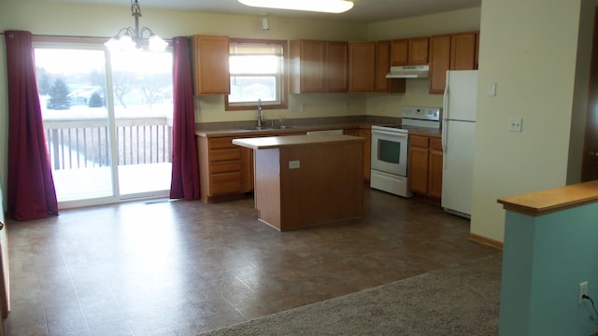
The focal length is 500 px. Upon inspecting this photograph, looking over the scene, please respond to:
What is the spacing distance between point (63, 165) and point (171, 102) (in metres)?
1.60

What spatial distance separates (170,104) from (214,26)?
121cm

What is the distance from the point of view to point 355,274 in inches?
157

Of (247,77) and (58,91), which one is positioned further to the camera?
(247,77)

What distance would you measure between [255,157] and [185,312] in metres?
2.53

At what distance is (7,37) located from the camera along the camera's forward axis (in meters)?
5.48

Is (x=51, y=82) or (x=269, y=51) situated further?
(x=269, y=51)

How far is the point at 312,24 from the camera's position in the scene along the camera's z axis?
7.59m

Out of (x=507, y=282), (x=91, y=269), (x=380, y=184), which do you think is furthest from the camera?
(x=380, y=184)

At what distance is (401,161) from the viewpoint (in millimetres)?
6645

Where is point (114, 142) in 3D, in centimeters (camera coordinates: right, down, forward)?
(-235, -33, 641)

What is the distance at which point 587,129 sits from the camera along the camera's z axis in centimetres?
401

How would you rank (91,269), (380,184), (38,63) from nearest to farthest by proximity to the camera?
(91,269), (38,63), (380,184)

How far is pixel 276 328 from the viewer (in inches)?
122

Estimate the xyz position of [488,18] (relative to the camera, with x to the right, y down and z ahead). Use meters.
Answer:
(1.69, -1.34, 4.48)

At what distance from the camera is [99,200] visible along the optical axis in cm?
642

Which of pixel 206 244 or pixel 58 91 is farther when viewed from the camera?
pixel 58 91

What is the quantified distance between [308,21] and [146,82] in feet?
8.45

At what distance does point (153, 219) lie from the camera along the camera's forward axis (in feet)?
18.7

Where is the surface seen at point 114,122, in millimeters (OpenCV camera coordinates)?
(-2351, -577, 6406)

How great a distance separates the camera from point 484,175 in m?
4.68

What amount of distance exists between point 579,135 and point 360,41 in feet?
13.3

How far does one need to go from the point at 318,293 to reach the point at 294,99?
4.44 metres
